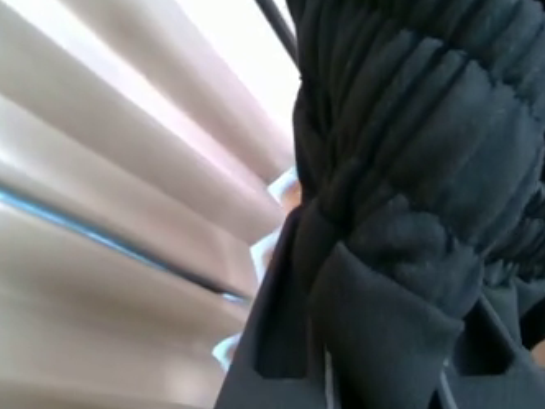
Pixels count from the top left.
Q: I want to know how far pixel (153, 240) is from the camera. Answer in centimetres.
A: About 95.6 centimetres.
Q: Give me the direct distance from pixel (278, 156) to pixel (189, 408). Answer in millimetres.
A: About 614 millimetres.
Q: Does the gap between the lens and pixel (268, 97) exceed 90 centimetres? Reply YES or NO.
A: YES.
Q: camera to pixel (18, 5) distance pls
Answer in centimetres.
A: About 69.8 centimetres.
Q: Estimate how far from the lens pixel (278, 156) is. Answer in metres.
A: About 1.326 metres.
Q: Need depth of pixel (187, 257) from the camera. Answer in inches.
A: About 41.1 inches.
